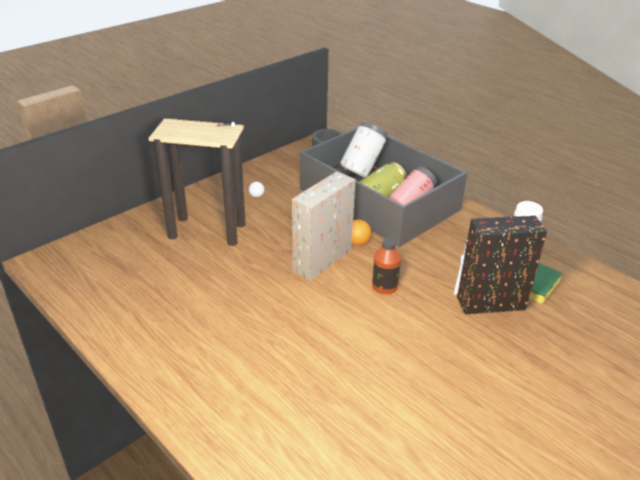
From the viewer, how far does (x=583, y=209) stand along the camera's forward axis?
11.416 ft

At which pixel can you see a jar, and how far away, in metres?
(364, 149), 1.734 metres

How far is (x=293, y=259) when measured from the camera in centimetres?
155.7

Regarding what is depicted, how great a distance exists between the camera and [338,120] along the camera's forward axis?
4.305 m

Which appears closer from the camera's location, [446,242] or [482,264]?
[482,264]

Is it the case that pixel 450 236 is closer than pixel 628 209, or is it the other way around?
pixel 450 236

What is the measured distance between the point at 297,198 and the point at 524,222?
1.609ft

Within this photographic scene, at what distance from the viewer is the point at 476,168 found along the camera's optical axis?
3.818m

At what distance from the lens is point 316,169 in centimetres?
179.3

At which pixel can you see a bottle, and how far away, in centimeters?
(386,268), 147.2 centimeters

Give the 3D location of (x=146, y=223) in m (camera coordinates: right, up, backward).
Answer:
(-0.460, 0.044, -1.734)

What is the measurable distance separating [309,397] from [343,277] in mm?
376

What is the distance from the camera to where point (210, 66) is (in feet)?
16.519

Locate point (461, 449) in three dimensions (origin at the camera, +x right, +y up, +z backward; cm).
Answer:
(25.4, -37.6, -117.5)

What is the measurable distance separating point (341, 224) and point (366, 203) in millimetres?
158

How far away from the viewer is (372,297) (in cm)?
150.8

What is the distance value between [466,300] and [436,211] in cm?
34.5

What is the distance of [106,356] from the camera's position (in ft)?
4.410

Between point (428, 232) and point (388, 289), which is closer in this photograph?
point (388, 289)
